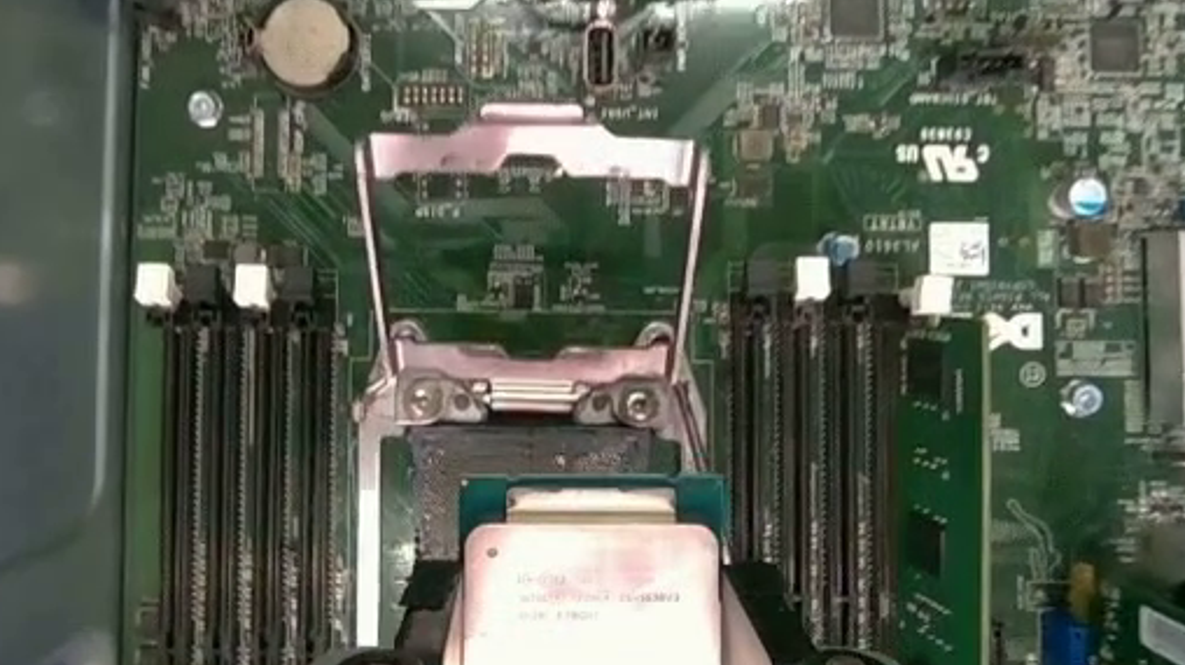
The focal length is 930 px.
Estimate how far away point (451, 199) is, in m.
0.206
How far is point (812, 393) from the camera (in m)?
0.199
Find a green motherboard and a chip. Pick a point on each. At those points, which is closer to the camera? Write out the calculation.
Green motherboard: pixel (941, 439), depth ≈ 18.0 cm
Chip: pixel (1116, 43), depth ≈ 20.5 cm
Compare the depths: 18.0 < 20.5
Closer to the camera: green motherboard
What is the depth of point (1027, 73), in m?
0.205
